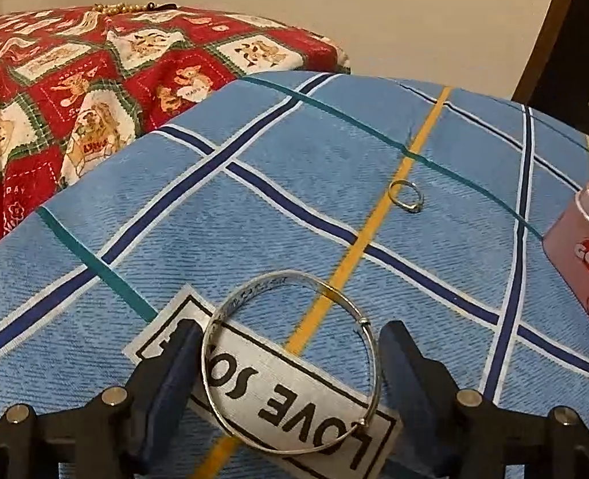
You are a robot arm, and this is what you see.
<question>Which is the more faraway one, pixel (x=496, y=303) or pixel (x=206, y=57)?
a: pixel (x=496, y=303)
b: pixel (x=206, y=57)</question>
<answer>b</answer>
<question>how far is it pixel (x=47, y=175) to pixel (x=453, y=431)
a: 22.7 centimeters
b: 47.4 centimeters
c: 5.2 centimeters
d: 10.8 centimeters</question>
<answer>a</answer>
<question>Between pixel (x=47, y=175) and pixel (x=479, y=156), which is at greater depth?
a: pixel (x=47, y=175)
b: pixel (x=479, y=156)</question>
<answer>b</answer>
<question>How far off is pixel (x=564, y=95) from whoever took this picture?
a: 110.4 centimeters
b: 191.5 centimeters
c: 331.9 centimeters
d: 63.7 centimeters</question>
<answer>a</answer>
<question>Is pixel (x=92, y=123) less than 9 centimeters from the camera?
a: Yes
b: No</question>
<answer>b</answer>
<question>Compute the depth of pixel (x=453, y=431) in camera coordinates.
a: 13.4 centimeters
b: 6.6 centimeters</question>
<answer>b</answer>
